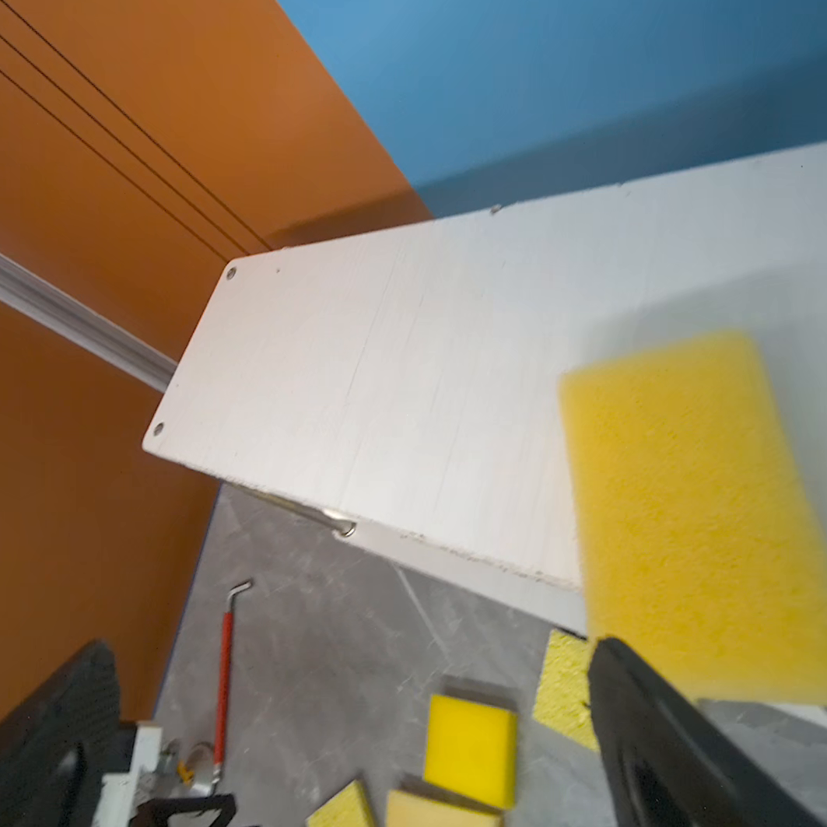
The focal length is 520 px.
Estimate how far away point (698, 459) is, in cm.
18.0
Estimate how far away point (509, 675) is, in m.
0.540
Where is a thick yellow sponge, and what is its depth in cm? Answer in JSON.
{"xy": [708, 570], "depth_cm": 16.6}
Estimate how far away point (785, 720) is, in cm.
40.3
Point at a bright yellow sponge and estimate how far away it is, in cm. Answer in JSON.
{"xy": [470, 729], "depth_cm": 51.9}
